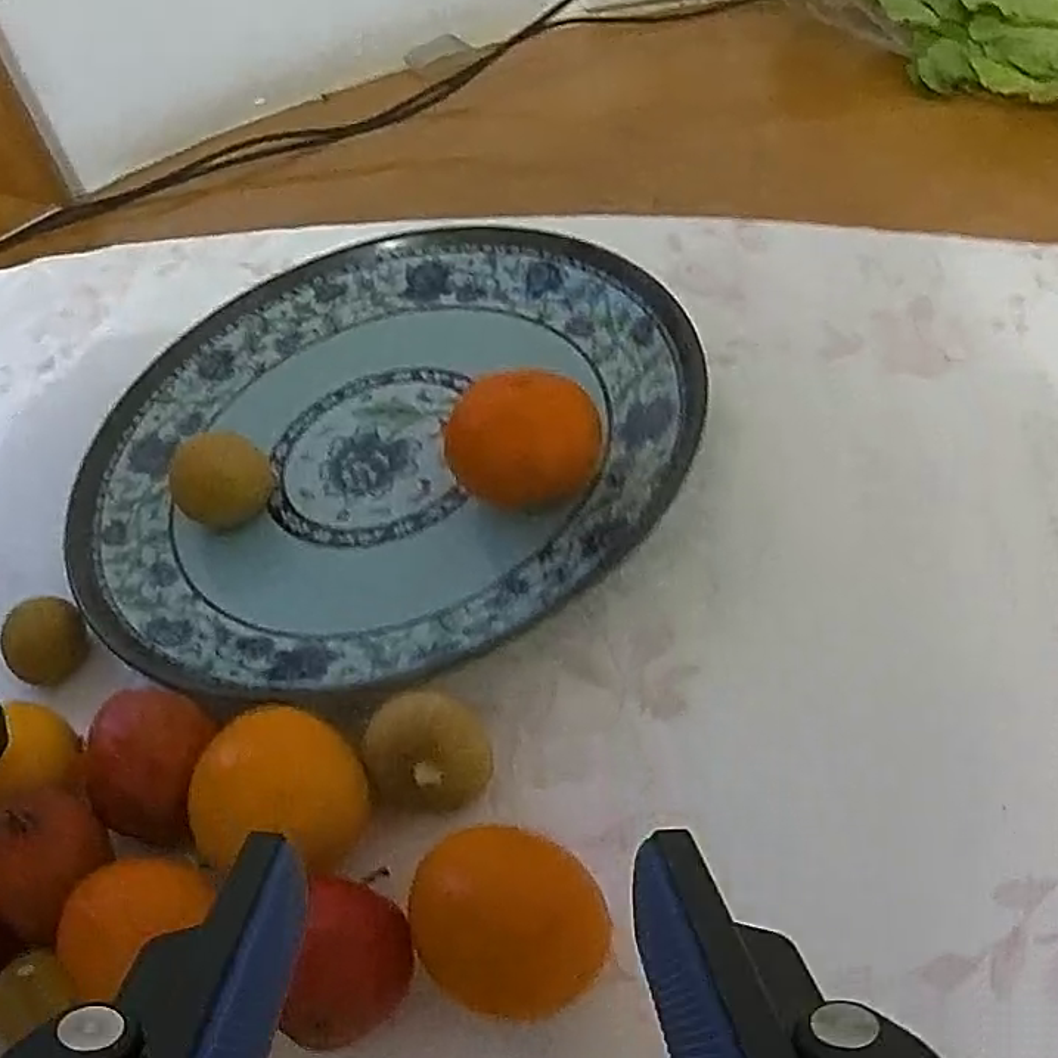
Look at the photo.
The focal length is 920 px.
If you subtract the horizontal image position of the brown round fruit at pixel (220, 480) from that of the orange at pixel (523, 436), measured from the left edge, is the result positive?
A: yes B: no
A: yes
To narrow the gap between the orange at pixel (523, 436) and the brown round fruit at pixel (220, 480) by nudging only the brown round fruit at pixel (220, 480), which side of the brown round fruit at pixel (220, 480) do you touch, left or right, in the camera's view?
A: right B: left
B: left
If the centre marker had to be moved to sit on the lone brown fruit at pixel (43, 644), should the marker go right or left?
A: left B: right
A: left
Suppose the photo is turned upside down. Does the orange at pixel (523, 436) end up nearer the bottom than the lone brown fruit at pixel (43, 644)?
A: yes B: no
A: yes
